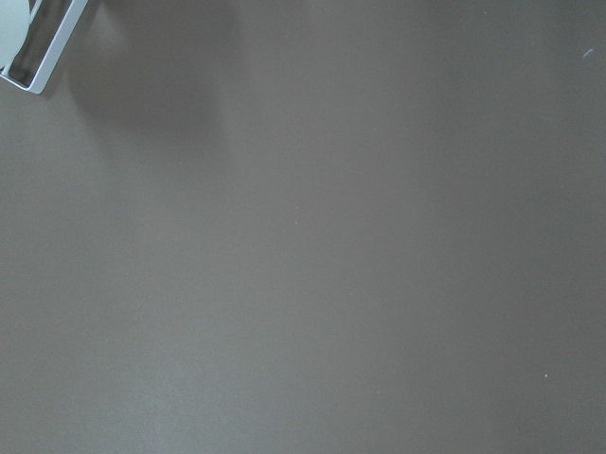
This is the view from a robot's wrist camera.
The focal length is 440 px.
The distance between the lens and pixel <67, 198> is 36 centimeters.
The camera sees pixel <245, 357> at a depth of 36 centimeters.
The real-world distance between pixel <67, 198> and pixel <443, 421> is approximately 36 centimeters.
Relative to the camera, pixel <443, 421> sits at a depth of 36 centimeters.
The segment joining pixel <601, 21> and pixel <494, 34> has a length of 8 centimeters.
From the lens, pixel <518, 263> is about 34 centimeters away.
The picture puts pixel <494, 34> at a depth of 33 centimeters.
